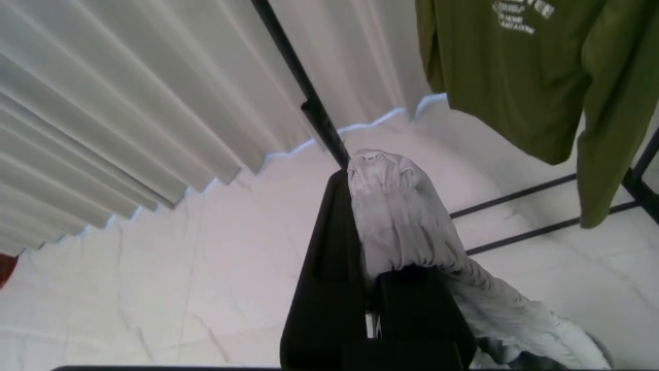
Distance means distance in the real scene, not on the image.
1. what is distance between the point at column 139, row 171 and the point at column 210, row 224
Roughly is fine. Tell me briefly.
Just about 41 centimetres.
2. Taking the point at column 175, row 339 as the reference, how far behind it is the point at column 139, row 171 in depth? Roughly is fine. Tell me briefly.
About 24 centimetres further away.
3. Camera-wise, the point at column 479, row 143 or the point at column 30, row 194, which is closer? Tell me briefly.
The point at column 479, row 143, I think.
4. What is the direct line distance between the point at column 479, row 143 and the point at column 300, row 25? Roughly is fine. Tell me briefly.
About 78 centimetres, straight-line.
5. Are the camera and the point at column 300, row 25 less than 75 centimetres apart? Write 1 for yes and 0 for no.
0
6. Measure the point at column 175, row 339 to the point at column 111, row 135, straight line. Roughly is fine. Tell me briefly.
Looks like 89 centimetres.
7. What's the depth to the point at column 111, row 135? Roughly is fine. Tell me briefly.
140 centimetres, roughly.
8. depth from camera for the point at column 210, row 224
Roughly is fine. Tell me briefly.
Looks like 160 centimetres.
